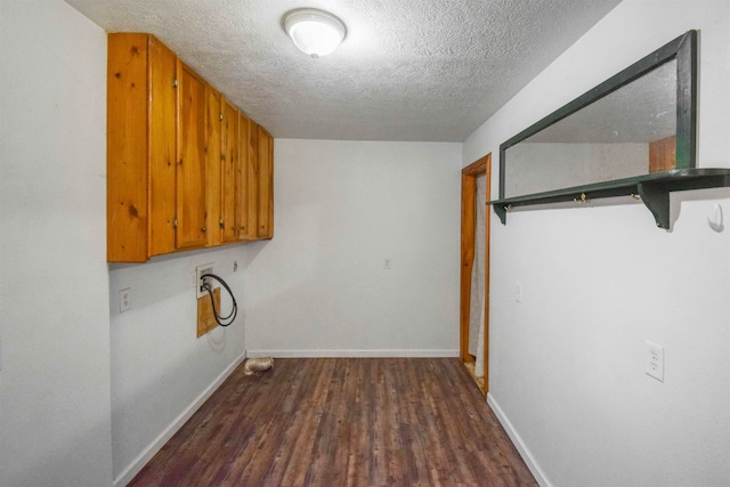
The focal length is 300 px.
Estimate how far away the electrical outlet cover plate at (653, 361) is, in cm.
102.4
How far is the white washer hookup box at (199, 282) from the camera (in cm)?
243.5
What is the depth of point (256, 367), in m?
2.98
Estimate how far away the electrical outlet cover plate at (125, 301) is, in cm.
165.7
